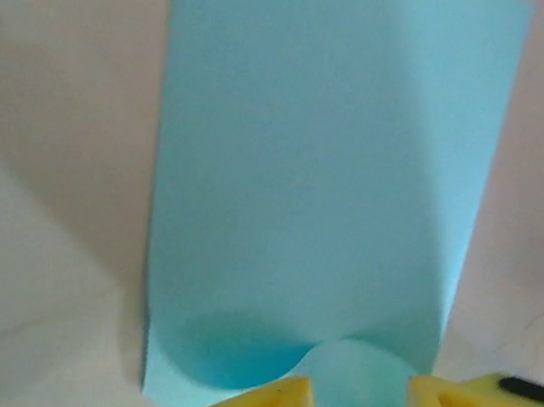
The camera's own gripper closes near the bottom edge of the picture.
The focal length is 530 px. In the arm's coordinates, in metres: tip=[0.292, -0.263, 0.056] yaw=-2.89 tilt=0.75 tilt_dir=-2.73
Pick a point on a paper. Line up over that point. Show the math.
Paper: at (325, 156)
Going straight down, the gripper lands at: (246, 320)
Gap right in the image ≈ 0.024 m
Gap up in the image ≈ 0.035 m
Image right, in the arm's axes = (cos(yaw), sin(yaw)) = (cos(-2.89), sin(-2.89)) = (-0.969, -0.249)
Image up, in the arm's axes = (-sin(yaw), cos(yaw)) = (0.249, -0.969)
Move = gap right · image right + gap up · image up = 0.024 · (-0.969, -0.249) + 0.035 · (0.249, -0.969) = (-0.015, -0.040) m
New position = tip + move = (0.292, -0.263) + (-0.015, -0.040) = (0.277, -0.303) m
Length of the move = √((-0.015)² + (-0.040)²) = 0.043 m
Lined up already (within 0.02 m)? 0.043 ≥ 0.02, so no
